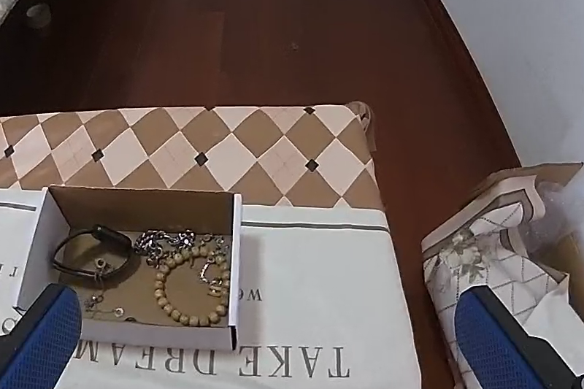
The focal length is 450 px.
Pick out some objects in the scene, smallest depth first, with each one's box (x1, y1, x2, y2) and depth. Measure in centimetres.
1. black wristband: [52, 225, 134, 286]; 39.7 cm
2. wooden bead bracelet: [154, 244, 231, 327]; 40.3 cm

